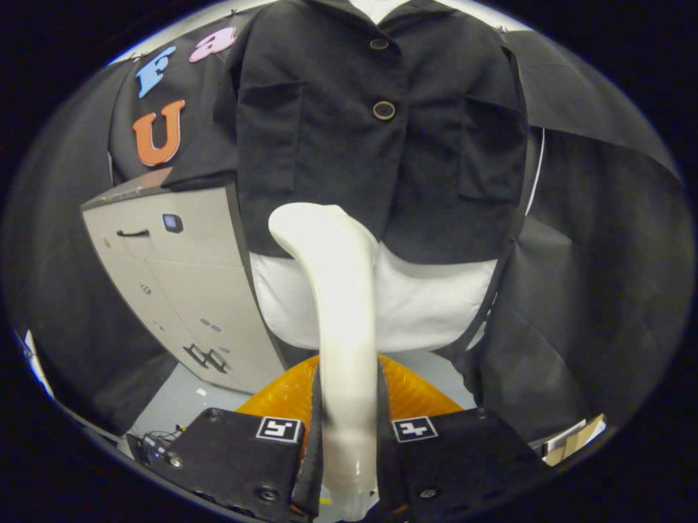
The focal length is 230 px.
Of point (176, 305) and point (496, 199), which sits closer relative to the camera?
point (496, 199)

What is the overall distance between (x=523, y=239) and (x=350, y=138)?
828mm

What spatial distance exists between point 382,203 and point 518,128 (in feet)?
0.698

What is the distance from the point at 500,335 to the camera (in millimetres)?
803

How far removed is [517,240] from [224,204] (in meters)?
0.949

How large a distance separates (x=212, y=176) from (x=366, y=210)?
8.20 inches

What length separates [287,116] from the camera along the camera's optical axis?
204 millimetres

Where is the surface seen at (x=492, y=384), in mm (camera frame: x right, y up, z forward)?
(669, -659, 786)

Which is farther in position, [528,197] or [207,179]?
[528,197]

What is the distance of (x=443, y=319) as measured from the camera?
0.320 meters

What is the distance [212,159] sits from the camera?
0.813 ft

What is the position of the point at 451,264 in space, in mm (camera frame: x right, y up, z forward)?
(134, -5, 286)

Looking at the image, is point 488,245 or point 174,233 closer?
point 488,245

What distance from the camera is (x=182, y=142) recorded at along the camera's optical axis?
22.09 inches

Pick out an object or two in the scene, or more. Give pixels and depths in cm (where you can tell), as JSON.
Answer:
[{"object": "grey cabinet", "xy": [179, 282], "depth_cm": 38.2}, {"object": "white mannequin torso", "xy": [426, 298], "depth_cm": 30.5}, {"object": "white garment steamer", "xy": [339, 304]}, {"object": "black jacket", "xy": [375, 138], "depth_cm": 21.2}]

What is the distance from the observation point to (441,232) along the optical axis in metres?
0.260

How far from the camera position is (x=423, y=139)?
0.212 m

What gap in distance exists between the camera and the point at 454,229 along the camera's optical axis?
0.258 m
